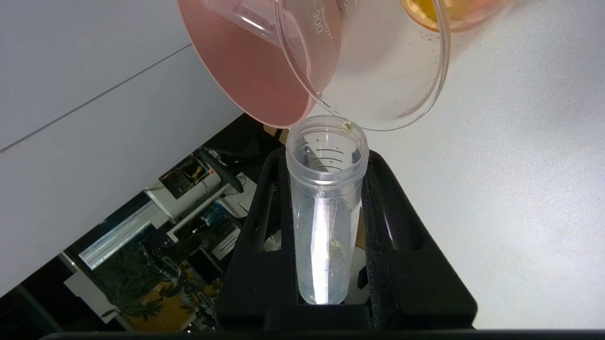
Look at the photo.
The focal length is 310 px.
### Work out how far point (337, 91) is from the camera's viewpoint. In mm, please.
310 mm

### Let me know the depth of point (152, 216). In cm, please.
258.7 cm

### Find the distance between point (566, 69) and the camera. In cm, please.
16.6 cm

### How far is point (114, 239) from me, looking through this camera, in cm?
254.1 cm

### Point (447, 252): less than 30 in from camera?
yes

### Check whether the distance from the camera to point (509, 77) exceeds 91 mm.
yes

